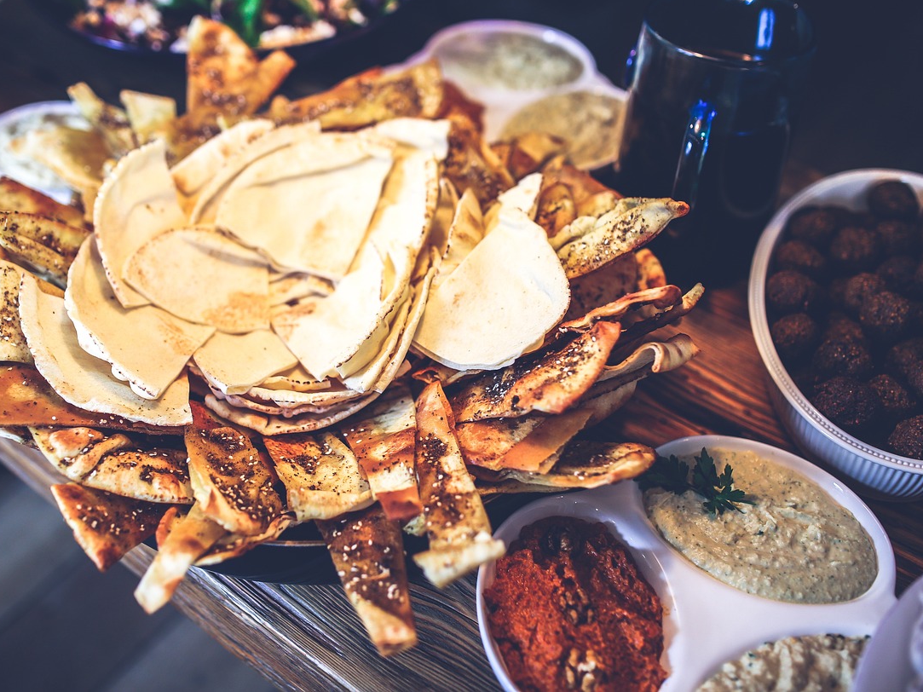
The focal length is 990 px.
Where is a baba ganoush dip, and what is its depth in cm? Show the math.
Location: (770, 533)
Edges: (644, 497), (875, 567)
Span in pixels = √((875 - 644)² + (567 - 497)²) = 241 px
Real span ≈ 12.0 cm
Depth = focal length × real span / span in pixels = 990 × 12.0 / 241 = 49.3 cm
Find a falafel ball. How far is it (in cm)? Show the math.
Location: (848, 401)
Edges: (816, 393), (881, 412)
Span in pixels = √((881 - 816)² + (412 - 393)²) = 68 px
Real span ≈ 3.6 cm
Depth = focal length × real span / span in pixels = 990 × 3.6 / 68 = 52.4 cm
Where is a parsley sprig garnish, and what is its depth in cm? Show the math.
Location: (698, 482)
Edges: (649, 469), (754, 504)
Span in pixels = √((754 - 649)² + (504 - 469)²) = 111 px
Real span ≈ 5.6 cm
Depth = focal length × real span / span in pixels = 990 × 5.6 / 111 = 49.9 cm
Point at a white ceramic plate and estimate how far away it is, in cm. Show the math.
Location: (516, 97)
Edges: (412, 55), (625, 93)
Span in pixels = √((625 - 412)² + (93 - 55)²) = 216 px
Real span ≈ 17.4 cm
Depth = focal length × real span / span in pixels = 990 × 17.4 / 216 = 79.8 cm
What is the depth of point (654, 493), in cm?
51.8
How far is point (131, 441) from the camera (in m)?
0.50
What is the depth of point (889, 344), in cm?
55.1
